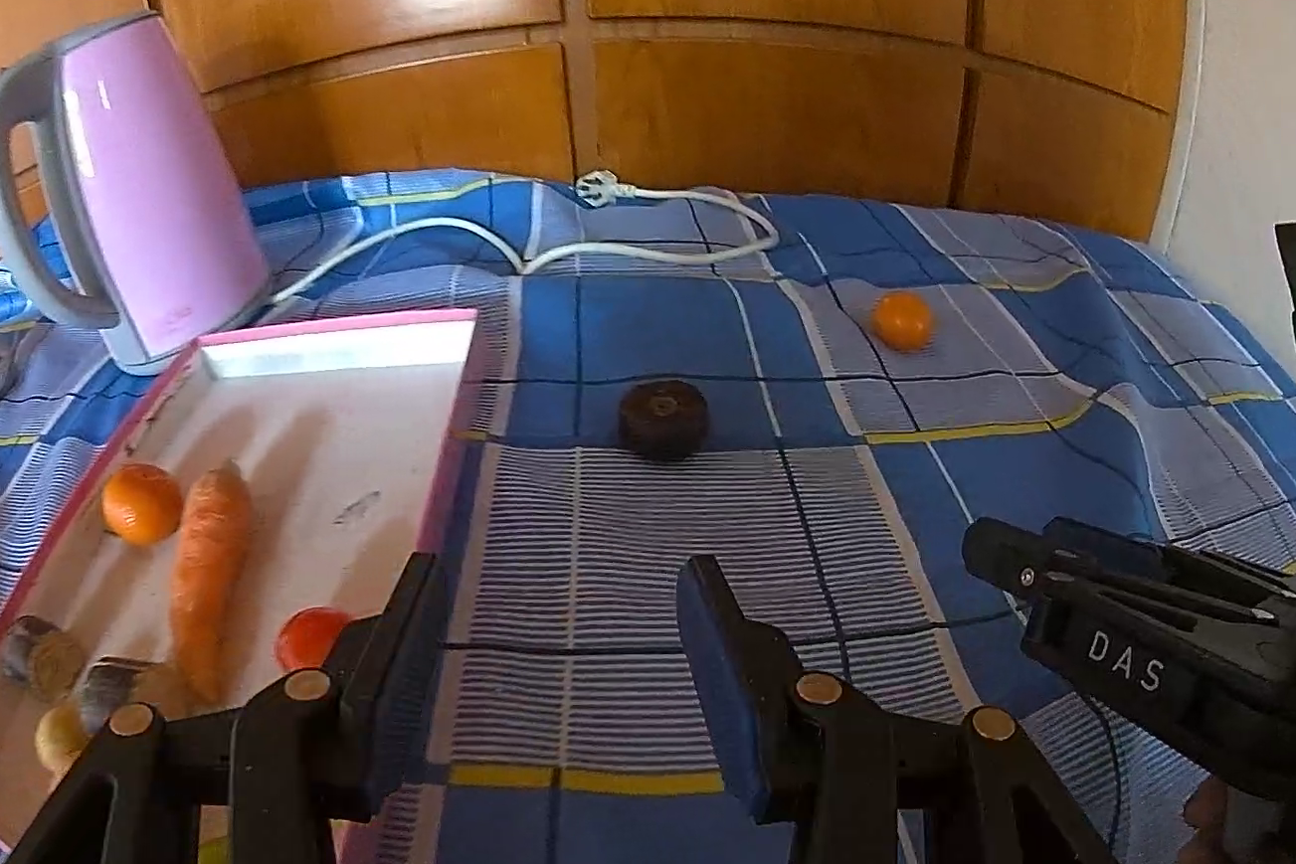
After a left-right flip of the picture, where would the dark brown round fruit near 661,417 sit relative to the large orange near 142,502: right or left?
Left.
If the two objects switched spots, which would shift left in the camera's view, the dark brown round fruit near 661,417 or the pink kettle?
The dark brown round fruit.
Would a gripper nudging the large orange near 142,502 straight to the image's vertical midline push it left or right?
Right.
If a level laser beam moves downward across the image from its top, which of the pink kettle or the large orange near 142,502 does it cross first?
The pink kettle.
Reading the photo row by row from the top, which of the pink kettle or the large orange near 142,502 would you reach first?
The pink kettle.
